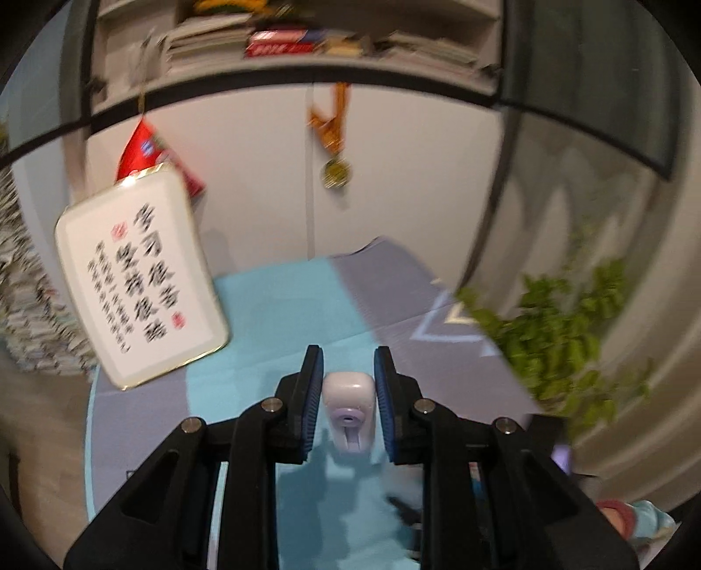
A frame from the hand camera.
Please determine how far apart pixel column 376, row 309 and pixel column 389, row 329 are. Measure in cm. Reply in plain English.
The distance from pixel column 376, row 309 to pixel column 389, row 329 is 4.3 cm.
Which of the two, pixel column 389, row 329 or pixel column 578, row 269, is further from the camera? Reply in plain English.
Checking pixel column 389, row 329 against pixel column 578, row 269, the farther from the camera turns out to be pixel column 578, row 269.
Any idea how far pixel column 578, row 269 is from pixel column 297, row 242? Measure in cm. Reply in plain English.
The distance from pixel column 578, row 269 to pixel column 297, row 242 is 73.9 cm.
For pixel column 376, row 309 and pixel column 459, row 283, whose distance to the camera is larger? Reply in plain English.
Depth comparison of pixel column 376, row 309 and pixel column 459, row 283: the farther is pixel column 459, row 283.
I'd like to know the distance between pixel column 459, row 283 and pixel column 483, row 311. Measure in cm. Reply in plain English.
The distance of pixel column 459, row 283 from pixel column 483, row 311 is about 31.5 cm.
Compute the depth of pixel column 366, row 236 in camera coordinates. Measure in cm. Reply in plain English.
The z-distance from the camera to pixel column 366, row 236 is 69.8 cm.
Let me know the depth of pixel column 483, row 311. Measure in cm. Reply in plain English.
Along the camera's viewing axis, pixel column 483, row 311 is 65.9 cm out.
